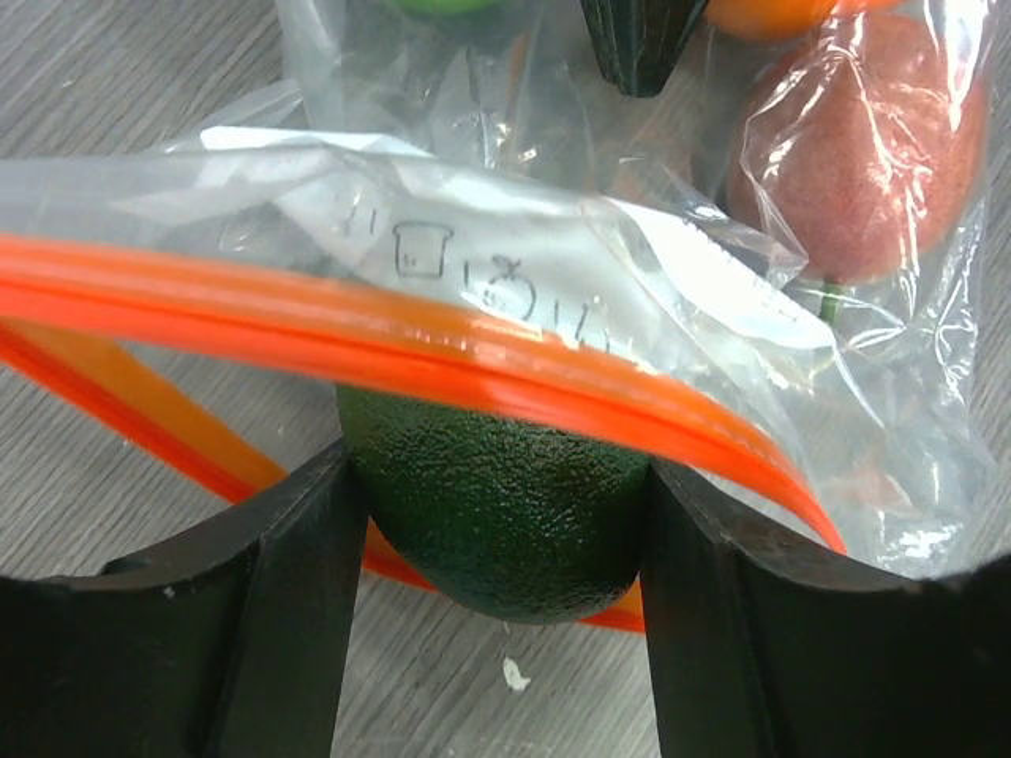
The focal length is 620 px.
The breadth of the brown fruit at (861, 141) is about 0.06 meters.
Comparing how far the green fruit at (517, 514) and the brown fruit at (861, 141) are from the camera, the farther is the brown fruit.
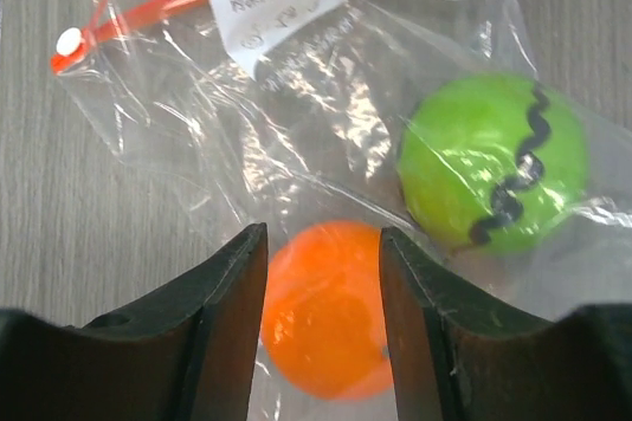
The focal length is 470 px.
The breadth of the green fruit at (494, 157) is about 0.08 meters.
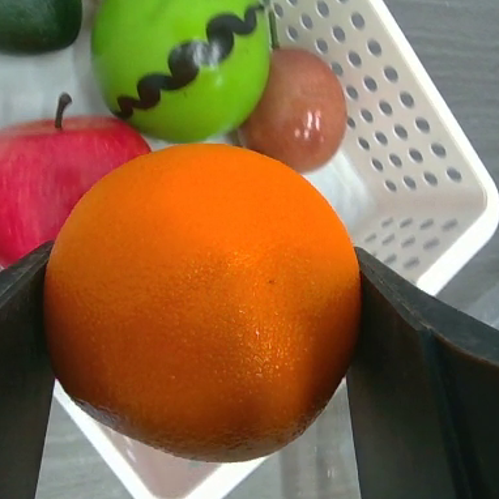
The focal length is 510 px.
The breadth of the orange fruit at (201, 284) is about 0.07 meters.
